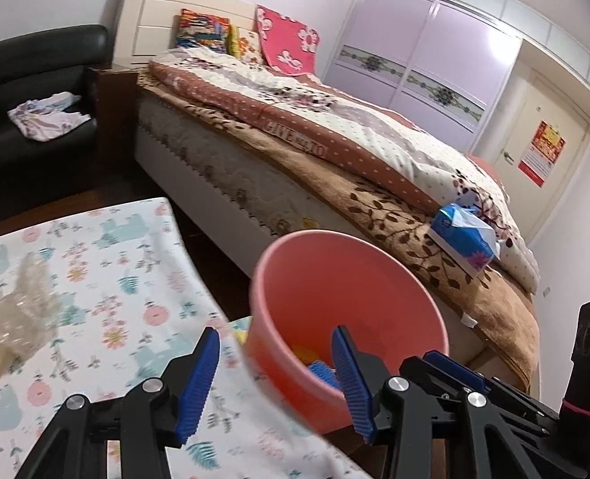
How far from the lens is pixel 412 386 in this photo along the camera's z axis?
0.072m

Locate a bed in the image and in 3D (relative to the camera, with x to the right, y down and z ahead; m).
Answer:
(322, 165), at (0.062, -0.165, 0.599)

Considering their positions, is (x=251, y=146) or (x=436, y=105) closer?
(x=251, y=146)

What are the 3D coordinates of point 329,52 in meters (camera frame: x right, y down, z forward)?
(0.418, -2.091, 2.546)

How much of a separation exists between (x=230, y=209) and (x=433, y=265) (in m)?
0.557

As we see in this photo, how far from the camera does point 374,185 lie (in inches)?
23.44

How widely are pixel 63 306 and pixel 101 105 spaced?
3.408 ft

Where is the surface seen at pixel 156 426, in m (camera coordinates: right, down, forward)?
(-0.037, 0.050, 0.055)

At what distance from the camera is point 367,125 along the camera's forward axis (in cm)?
64.8

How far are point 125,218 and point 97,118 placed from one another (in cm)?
93.9

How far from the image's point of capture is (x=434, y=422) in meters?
0.061

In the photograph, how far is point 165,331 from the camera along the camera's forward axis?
204mm

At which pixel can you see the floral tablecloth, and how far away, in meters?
(123, 273), 0.230 meters

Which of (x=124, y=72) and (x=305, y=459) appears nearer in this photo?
(x=305, y=459)

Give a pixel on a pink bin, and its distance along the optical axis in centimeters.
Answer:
(346, 282), 36.9 centimeters

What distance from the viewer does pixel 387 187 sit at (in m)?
0.576

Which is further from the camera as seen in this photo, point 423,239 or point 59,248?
point 423,239

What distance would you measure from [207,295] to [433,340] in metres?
0.252

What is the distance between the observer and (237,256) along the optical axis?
0.814 m

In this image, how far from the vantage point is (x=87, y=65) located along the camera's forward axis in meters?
0.940

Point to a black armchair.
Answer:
(38,95)

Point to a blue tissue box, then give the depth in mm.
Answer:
[462,238], 441 mm
